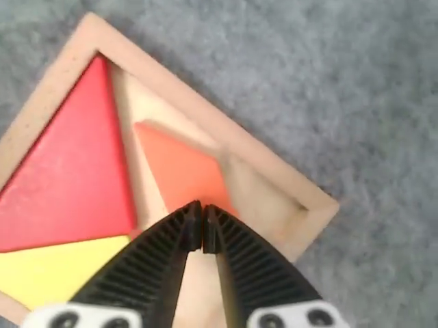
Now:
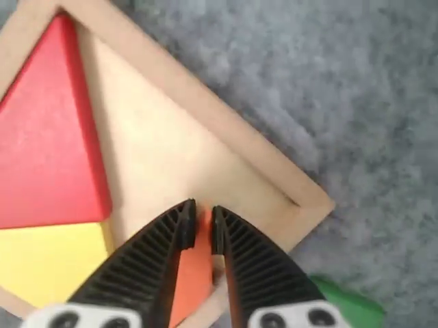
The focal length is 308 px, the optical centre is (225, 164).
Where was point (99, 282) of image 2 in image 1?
on the gripper
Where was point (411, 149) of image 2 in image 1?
[387, 249]
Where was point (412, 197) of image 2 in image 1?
[388, 288]
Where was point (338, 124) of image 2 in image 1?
[329, 226]
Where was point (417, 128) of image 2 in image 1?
[392, 233]
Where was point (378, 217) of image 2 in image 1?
[361, 304]
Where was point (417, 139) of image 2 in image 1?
[392, 241]
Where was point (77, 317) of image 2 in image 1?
on the gripper
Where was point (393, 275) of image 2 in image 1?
out of view
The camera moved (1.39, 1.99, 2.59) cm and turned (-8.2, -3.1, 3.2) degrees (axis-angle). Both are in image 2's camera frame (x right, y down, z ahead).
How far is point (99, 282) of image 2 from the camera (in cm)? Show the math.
Match in image 1: it moves with the camera, so can't triangulate
Estimated depth ≈ 8.4 cm
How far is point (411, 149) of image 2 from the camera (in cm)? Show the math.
Match in image 1: (387, 249)
Lens distortion: small
Corrected for the turn = (387, 249) rotated by (8.2, 3.1, -3.2) degrees = (408, 195)
Disparity in y = 195 − 149 = 46 px
Pixels from centre = 195 − 164 = 31 px
Depth = (focal length × move down − pixels from centre × move ahead) / disparity = (308 × 1.99 − 31 × 2.59) / 46 = (612.92 − 80.29) / 46 = 532.63 / 46 = 11.6 cm
